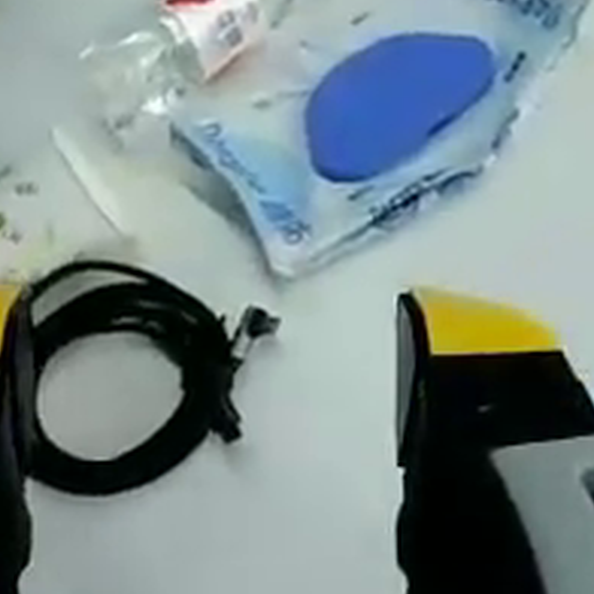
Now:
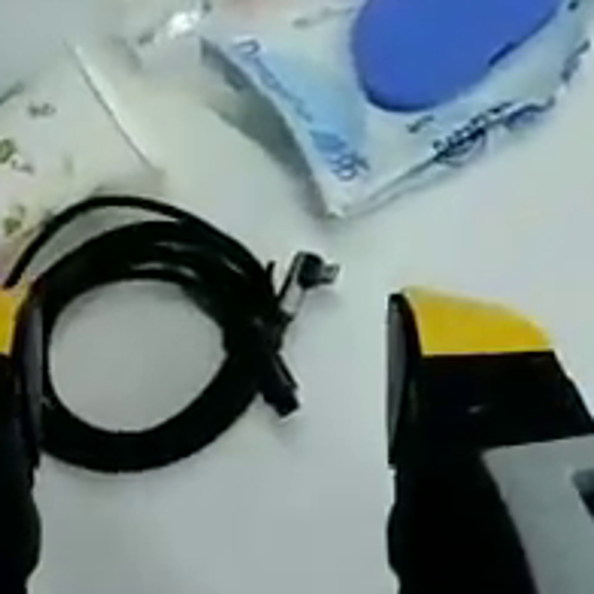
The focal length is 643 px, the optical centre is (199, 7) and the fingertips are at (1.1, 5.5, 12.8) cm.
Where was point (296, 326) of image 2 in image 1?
[245, 370]
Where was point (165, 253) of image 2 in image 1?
[135, 309]
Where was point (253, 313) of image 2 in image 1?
[208, 358]
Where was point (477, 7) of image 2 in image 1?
[419, 83]
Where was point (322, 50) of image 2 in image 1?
[278, 129]
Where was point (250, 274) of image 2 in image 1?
[206, 325]
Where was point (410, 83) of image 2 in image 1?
[355, 156]
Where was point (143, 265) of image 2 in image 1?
[118, 320]
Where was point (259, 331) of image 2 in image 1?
[212, 373]
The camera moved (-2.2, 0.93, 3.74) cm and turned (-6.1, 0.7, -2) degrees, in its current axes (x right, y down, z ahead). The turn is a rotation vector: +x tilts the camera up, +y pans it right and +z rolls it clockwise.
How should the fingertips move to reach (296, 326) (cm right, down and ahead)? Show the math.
Same point in image 1: (245, 370)
Lens distortion: large, but it has little effect on this depth
Corrected for the turn = (245, 370) rotated by (6.1, -0.7, 2) degrees = (224, 285)
Disparity in x = 224 - 296 = -72 px
Pixels from centre = 224 - 199 = 25 px
Depth = (focal length * move right - pixels from centre * move ahead) / disparity = (643 * (-2.2) - 25 * 3.74) / (-72) = (-1414.6 - 93.5) / (-72) = -1508.1 / (-72) = 20.9 cm
Right of the camera: about 3.5 cm
Down from the camera: about 11.6 cm
From the fingertips = (right, down, depth) - fingertips = (3.5, 11.6, 20.9) - (1.1, 5.5, 12.8) = (2.4, 6.1, 8.1) cm
If I closed now, would that point be between the fingertips? no
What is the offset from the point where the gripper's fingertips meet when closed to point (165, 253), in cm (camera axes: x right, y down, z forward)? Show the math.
Same point in image 1: (135, 309)
Lens distortion: too large to triangulate
Depth by eye: about 22.8 cm
Right of the camera: about -1.3 cm
Down from the camera: about 9.2 cm
From the fingertips = (right, down, depth) - fingertips = (-1.3, 9.2, 22.8) - (1.1, 5.5, 12.8) = (-2.4, 3.7, 10.0) cm
If I closed now, would that point be between the fingertips? no
